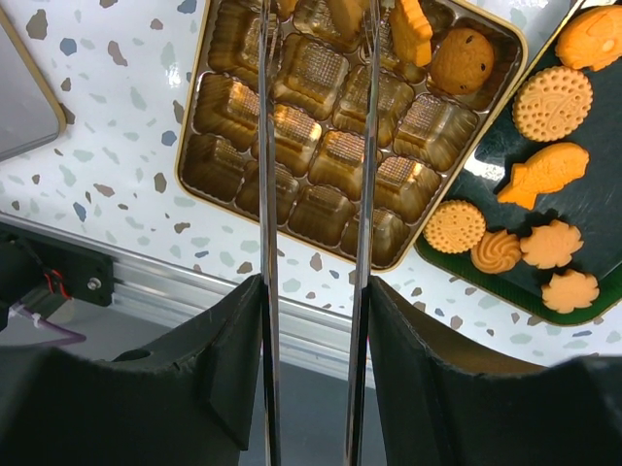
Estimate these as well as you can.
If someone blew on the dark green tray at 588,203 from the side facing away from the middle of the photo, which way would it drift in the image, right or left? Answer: left
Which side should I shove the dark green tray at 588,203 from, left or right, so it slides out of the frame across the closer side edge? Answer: left
